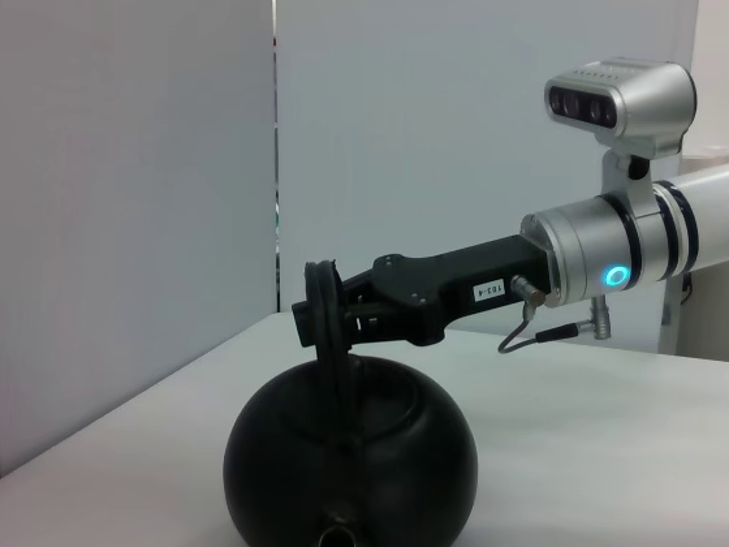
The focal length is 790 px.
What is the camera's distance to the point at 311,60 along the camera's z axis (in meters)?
0.82

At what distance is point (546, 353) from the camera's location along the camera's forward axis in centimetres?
75.6

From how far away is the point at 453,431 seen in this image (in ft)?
1.31

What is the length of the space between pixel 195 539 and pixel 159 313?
0.872 ft

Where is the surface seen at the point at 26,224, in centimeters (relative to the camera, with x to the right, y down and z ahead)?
(-22.2, -3.2, 52.4)

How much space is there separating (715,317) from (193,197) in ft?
4.86

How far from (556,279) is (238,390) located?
325mm

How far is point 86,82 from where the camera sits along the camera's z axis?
56.5cm

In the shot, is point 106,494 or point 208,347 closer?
point 106,494

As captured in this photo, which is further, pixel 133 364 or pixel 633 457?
pixel 133 364

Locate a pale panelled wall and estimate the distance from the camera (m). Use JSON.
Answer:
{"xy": [116, 163], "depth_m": 0.604}

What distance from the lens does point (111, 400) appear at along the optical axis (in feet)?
2.06

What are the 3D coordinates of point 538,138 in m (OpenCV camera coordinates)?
(0.167, -0.130, 0.768)

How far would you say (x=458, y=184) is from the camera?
804mm

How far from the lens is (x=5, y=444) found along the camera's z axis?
52.6cm

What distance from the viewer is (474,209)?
31.63 inches

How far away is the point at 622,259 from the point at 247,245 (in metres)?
0.46

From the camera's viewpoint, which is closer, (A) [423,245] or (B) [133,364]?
(B) [133,364]
